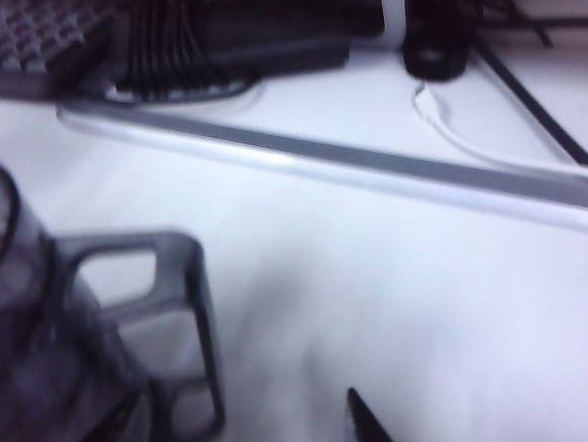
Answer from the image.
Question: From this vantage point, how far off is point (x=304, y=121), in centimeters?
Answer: I'd estimate 25.7 centimeters.

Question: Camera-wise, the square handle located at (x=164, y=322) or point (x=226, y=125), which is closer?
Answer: The square handle located at (x=164, y=322) is the nearer one.

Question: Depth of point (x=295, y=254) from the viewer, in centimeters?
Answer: 19.3 centimeters from the camera.

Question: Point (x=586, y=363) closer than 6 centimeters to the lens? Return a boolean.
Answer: false

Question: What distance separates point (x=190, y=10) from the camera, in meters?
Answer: Somewhere near 0.289 meters.

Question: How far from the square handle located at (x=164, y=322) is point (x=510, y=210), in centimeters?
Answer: My estimate is 15.1 centimeters.

